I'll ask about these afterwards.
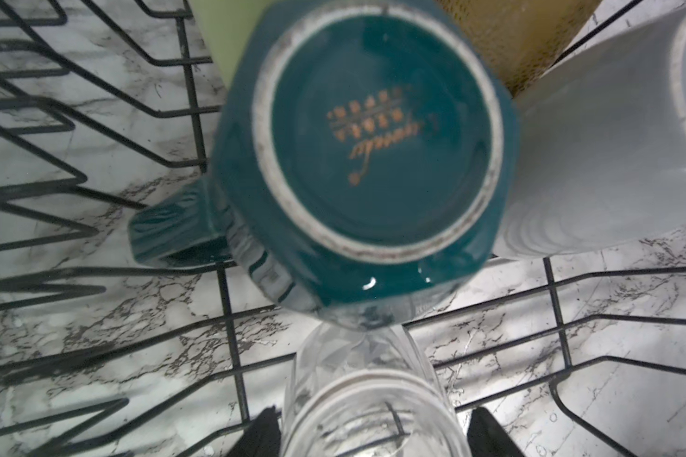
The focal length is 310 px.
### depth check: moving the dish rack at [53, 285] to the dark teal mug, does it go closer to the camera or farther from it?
closer

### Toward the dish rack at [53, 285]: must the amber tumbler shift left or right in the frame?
left

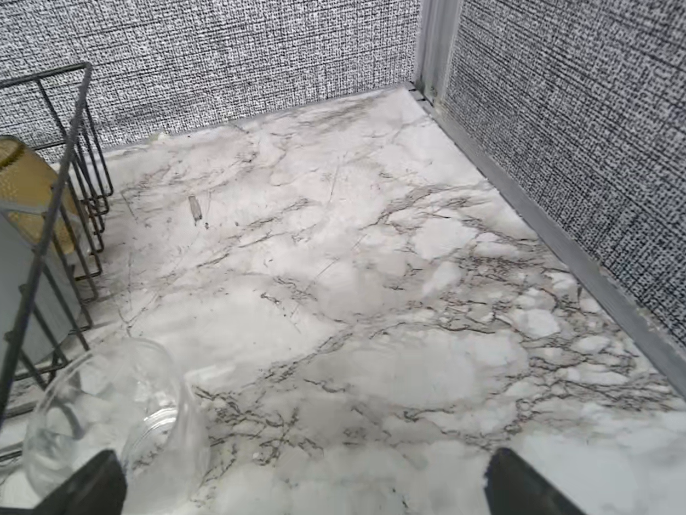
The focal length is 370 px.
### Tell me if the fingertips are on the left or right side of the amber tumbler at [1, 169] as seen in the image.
right

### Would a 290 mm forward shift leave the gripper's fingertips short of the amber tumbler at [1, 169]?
No.

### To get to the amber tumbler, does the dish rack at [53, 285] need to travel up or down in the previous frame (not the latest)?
up

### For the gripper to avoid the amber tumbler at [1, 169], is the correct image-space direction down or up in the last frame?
down

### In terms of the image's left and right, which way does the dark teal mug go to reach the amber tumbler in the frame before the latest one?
right

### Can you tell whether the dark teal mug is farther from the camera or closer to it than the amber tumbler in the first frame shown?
closer

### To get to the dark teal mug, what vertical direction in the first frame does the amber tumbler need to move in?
down

